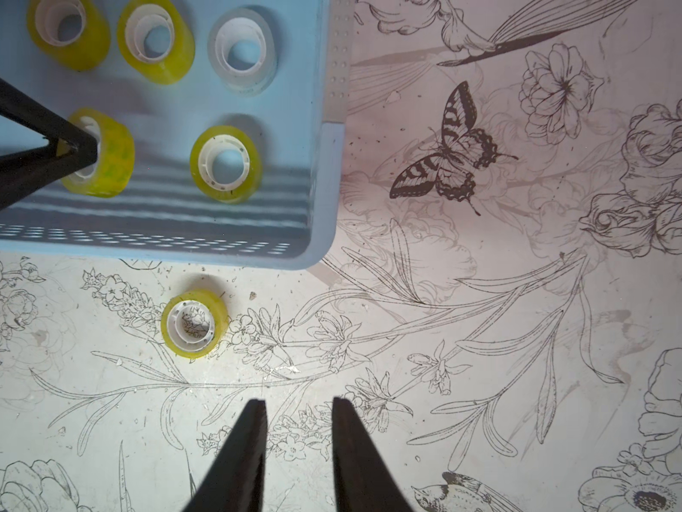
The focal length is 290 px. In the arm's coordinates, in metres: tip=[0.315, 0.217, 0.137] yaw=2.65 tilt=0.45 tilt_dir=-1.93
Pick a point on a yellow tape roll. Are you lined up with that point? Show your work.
Yellow tape roll: at (161, 67)
Going straight down, the gripper lands at: (310, 320)
Error right in the picture ≈ -0.107 m
Error up in the picture ≈ 0.170 m
Picture right, in the arm's axes = (cos(yaw), sin(yaw)) = (cos(2.65), sin(2.65)) = (-0.882, 0.472)
Picture up, in the arm's axes = (-sin(yaw), cos(yaw)) = (-0.472, -0.882)
Move = error right * picture right + error up * picture up = -0.107 * (-0.882, 0.472) + 0.170 * (-0.472, -0.882) = (0.014, -0.200) m
Goal = tip + move = (0.315, 0.217) + (0.014, -0.200) = (0.329, 0.017) m
Distance to move = sqrt(0.014^2 + (-0.200)^2) = 0.200 m
Lined up (within 0.02 m)? 0.200 >= 0.02, so no
